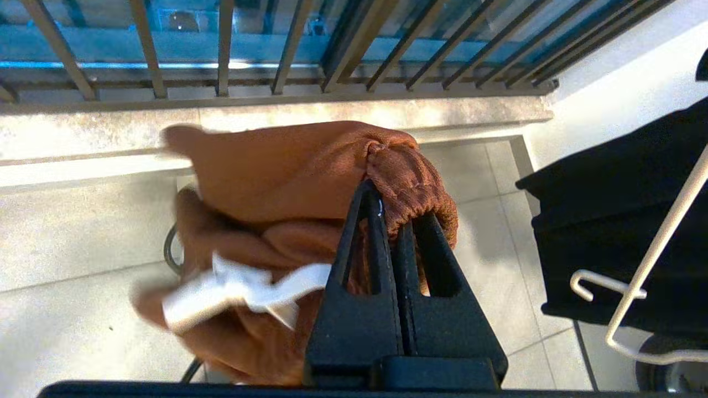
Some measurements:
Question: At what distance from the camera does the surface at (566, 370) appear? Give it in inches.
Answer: 58.4 in

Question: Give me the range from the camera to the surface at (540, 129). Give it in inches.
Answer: 54.1 in

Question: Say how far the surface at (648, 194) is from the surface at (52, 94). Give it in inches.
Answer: 46.2 in

